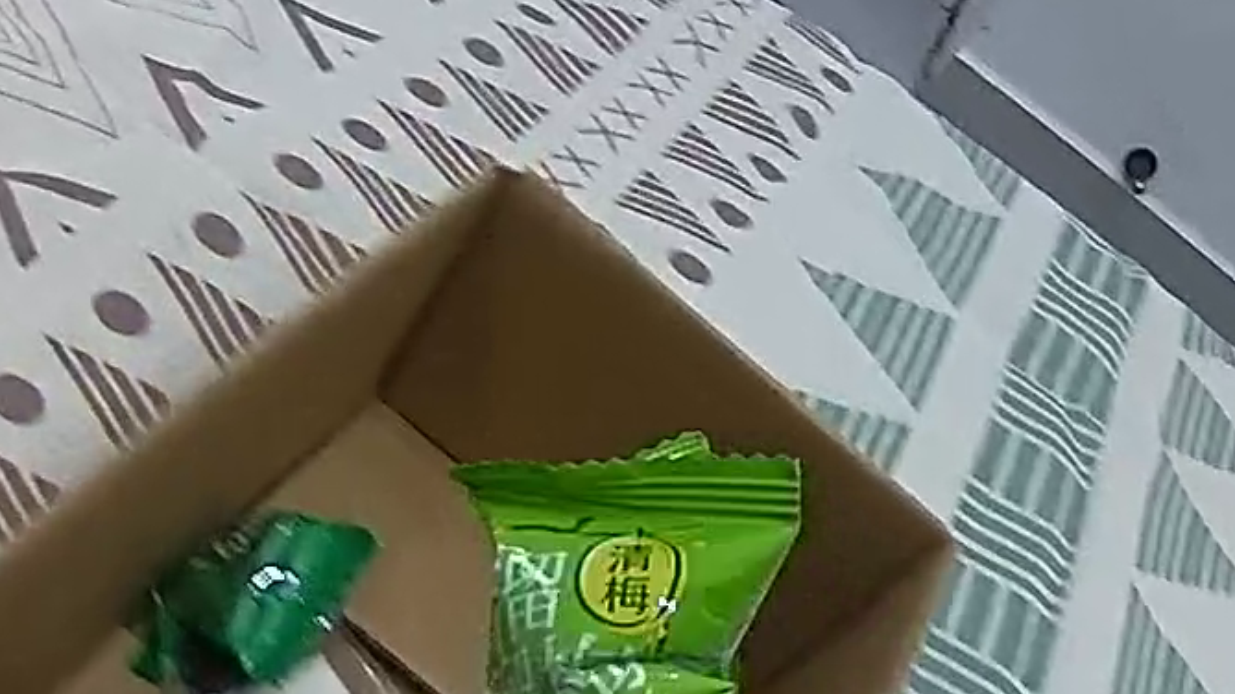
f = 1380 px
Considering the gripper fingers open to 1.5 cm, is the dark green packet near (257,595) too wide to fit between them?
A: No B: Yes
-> B: Yes
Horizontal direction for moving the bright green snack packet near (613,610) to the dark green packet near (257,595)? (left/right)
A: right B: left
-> B: left
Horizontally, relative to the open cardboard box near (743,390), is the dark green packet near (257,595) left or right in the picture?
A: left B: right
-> A: left
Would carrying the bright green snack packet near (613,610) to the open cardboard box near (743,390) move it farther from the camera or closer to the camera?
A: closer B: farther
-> B: farther
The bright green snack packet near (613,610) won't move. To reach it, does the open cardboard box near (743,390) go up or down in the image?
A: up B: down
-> B: down
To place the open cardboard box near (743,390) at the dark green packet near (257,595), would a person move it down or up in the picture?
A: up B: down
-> B: down
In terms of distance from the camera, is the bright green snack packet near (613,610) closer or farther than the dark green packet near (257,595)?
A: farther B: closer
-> B: closer
